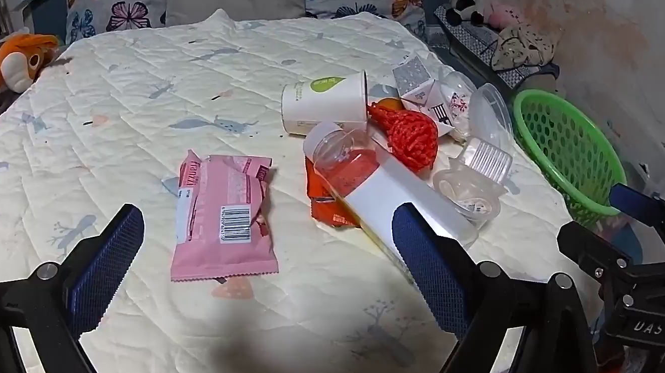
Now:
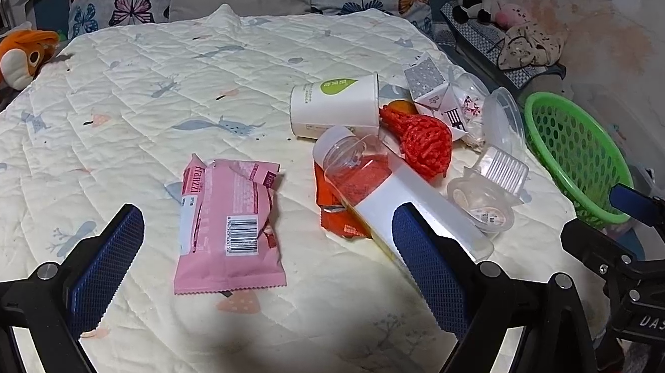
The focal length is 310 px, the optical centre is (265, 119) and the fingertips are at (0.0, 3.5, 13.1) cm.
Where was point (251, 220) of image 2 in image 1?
[243, 209]
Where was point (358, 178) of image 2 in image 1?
[347, 171]
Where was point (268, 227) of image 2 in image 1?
[260, 216]
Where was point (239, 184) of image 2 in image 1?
[233, 177]
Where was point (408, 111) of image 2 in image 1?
[396, 107]
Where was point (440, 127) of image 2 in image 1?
[426, 121]
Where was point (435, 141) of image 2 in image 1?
[421, 135]
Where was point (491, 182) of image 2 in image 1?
[476, 173]
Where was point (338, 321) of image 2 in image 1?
[328, 306]
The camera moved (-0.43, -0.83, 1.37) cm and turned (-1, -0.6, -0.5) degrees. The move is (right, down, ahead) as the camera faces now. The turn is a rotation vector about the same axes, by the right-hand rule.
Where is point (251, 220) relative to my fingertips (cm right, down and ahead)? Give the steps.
In image 1: (243, 209)
Lens distortion: small
Without the rotation = (243, 209) rotated by (1, 0.6, 0.5) degrees = (246, 203)
Parallax in y = 203 - 220 = -17 px
Pixels from centre = 203 - 119 = 84 px
Depth = (focal length * move down - pixels from centre * move ahead) / parallax = (310 * (-0.83) - 84 * 1.37) / (-17) = (-257.3 - 115.08) / (-17) = -372.38 / (-17) = 21.9 cm
Right of the camera: about -1.1 cm
Down from the camera: about 7.4 cm
Offset = (right, down, depth) - fingertips = (-1.1, 7.4, 21.9) - (0.0, 3.5, 13.1) = (-1.1, 3.9, 8.8) cm
Between the fingers? no
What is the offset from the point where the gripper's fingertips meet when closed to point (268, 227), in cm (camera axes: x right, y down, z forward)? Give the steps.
In image 1: (260, 216)
Lens distortion: small
Without the rotation = (260, 216) rotated by (1, 0.6, 0.5) degrees = (262, 210)
Parallax in y = 210 - 227 = -17 px
Pixels from centre = 210 - 119 = 91 px
Depth = (focal length * move down - pixels from centre * move ahead) / parallax = (310 * (-0.83) - 91 * 1.37) / (-17) = (-257.3 - 124.67) / (-17) = -381.97 / (-17) = 22.5 cm
Right of the camera: about 0.2 cm
Down from the camera: about 8.1 cm
Offset = (right, down, depth) - fingertips = (0.2, 8.1, 22.5) - (0.0, 3.5, 13.1) = (0.2, 4.6, 9.4) cm
Between the fingers? no
